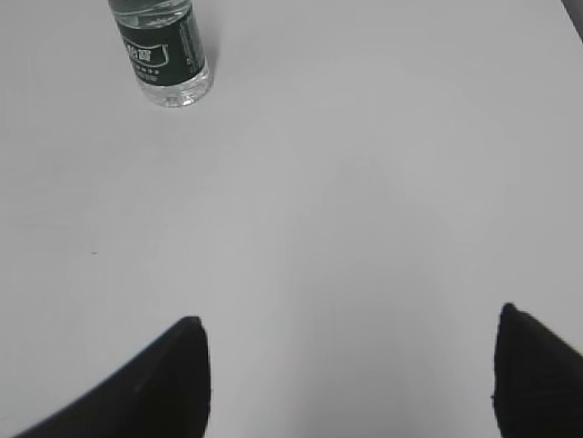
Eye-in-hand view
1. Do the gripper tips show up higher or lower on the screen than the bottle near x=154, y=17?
lower
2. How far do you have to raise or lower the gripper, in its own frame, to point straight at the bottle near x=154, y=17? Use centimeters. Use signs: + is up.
4.9
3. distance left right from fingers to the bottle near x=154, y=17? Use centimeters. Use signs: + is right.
-13.8
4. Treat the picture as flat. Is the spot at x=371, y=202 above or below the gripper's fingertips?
above
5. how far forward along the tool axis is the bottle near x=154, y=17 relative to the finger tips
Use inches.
13.1
